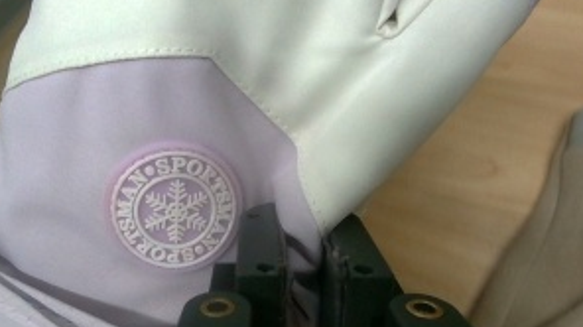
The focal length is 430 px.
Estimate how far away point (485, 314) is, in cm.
17.0
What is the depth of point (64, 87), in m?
0.08
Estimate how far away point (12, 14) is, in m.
0.24
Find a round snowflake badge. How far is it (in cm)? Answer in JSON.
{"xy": [174, 209], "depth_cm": 8.5}
